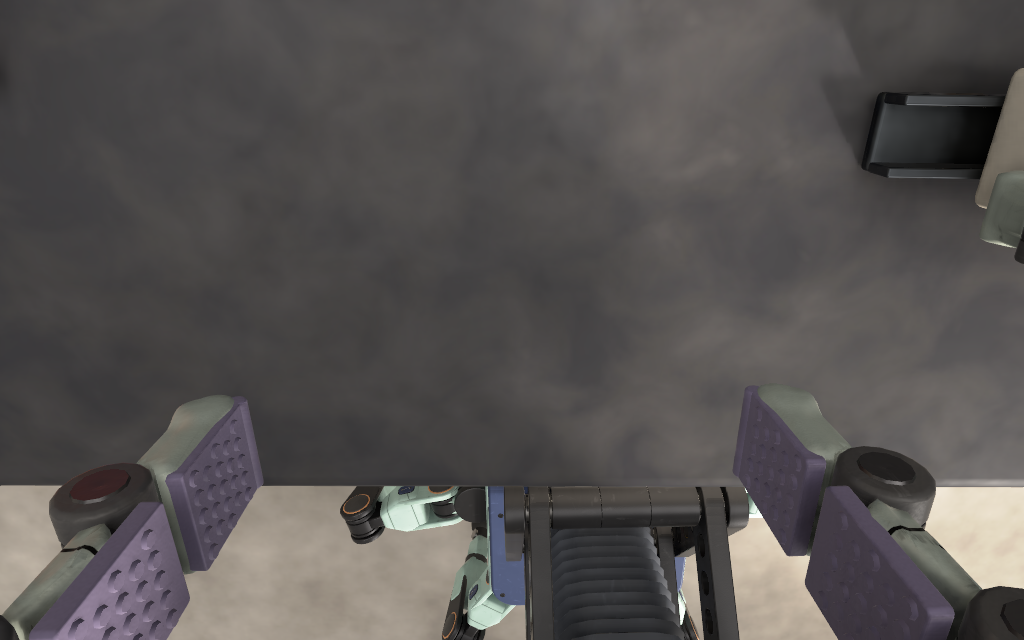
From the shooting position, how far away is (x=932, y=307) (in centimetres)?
27.7

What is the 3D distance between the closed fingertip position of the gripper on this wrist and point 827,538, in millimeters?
67

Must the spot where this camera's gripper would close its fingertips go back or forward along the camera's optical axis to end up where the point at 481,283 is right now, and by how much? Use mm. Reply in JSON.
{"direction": "forward", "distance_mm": 131}

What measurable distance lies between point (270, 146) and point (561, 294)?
133 millimetres

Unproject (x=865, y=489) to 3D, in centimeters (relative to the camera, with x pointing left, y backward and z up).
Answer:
(-5.7, -10.0, -2.8)

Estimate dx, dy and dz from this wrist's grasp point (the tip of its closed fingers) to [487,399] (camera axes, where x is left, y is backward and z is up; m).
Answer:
(0.008, -0.153, -0.013)

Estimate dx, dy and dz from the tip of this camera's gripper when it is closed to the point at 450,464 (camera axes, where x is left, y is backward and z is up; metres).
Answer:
(0.027, -0.167, -0.046)

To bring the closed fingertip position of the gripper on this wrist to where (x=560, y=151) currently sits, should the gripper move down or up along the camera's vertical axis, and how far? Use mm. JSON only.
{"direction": "up", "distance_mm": 92}

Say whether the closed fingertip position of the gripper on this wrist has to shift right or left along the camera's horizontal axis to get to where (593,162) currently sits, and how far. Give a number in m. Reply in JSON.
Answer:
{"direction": "right", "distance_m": 0.036}

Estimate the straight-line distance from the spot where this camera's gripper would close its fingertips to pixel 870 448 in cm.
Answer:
7.2

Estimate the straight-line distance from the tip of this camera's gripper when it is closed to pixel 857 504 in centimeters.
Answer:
7.0

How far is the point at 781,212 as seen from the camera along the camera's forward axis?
259mm

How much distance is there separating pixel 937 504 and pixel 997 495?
12.4cm

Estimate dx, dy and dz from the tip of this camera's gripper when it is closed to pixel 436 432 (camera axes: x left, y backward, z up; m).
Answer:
(0.033, -0.160, -0.029)

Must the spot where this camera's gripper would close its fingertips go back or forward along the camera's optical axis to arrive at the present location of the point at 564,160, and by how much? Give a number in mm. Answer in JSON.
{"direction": "forward", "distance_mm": 111}

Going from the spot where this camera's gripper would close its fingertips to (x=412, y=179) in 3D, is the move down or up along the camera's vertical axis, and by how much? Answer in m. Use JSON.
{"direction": "up", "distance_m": 0.082}

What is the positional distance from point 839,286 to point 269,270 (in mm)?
248

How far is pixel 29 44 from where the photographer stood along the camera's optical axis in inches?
9.00

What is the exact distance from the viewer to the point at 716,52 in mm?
234

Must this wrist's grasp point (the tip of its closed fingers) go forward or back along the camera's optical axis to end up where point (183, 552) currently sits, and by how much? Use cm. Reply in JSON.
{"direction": "back", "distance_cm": 2.5}
